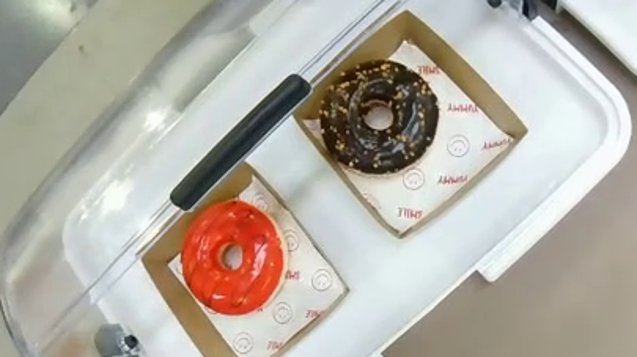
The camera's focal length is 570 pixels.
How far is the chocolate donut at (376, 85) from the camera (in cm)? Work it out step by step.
True size ≈ 9.4 cm
Edges: (320, 117), (438, 117)
Apparent size = 438 - 320 = 118 px
Distance = focal length × true size / apparent size = 570 × 9.4 / 118 = 45.4 cm
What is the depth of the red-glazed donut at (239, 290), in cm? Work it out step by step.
True size ≈ 9.2 cm
Edges: (233, 200), (233, 313)
Apparent size = 313 - 200 = 113 px
Distance = focal length × true size / apparent size = 570 × 9.2 / 113 = 46.4 cm
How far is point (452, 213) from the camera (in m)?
0.44
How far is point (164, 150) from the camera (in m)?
0.32
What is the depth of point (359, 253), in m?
0.46
